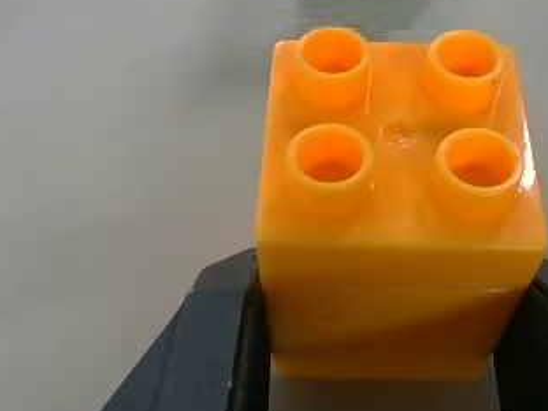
Locate an orange cube and estimate the distance from the camera (inches). -> (399, 201), 3 inches
